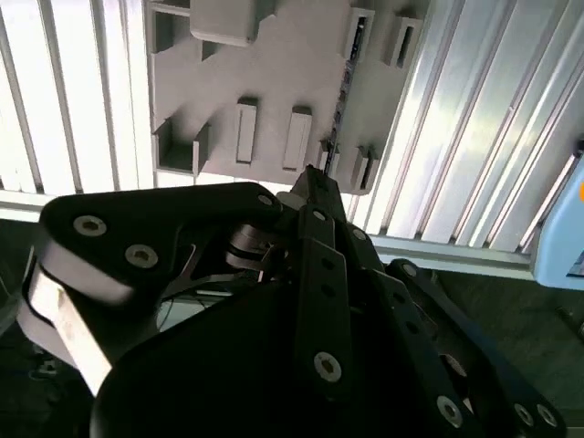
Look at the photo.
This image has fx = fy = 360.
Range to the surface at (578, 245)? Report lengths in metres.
0.357 metres
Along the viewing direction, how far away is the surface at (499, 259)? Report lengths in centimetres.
40.9 centimetres
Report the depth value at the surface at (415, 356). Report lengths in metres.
0.078 metres
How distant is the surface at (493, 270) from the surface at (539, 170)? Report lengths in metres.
0.125 metres
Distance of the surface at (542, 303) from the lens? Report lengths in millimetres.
1499 millimetres
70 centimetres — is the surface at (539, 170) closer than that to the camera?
yes
